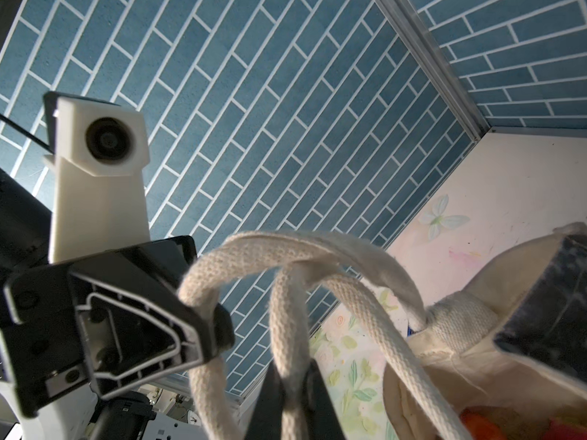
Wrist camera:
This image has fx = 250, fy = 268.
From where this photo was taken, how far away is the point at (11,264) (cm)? around 14.3 centimetres
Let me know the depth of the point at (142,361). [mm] around 104 millimetres
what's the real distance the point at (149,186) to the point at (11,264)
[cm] around 42.4 centimetres
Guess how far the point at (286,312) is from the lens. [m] around 0.081 metres
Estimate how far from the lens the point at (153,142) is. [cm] around 50.7 centimetres
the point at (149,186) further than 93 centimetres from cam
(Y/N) N
